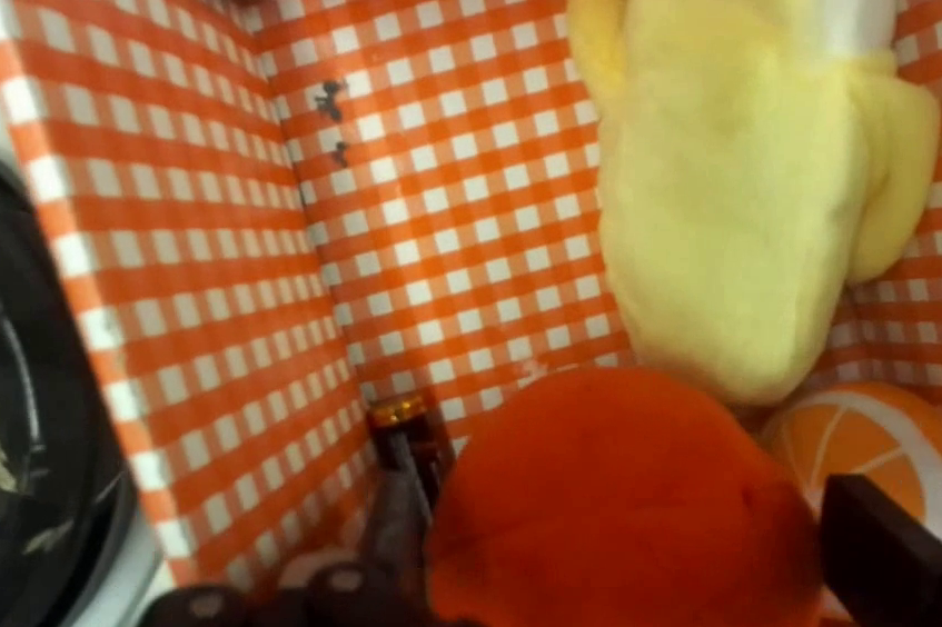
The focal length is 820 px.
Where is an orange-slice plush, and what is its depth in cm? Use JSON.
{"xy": [913, 463], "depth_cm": 18.2}
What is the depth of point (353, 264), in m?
0.21
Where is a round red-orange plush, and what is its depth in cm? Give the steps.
Pixel: (624, 600)
Endpoints: (431, 537), (814, 523)
Size in the image = √((814 − 431)² + (537 − 523)²) = 383 px
True size ≈ 7.6 cm
Distance from the camera = focal length × true size / size in the image = 820 × 7.6 / 383 = 16.3 cm
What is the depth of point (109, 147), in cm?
11.2
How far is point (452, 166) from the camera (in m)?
0.21
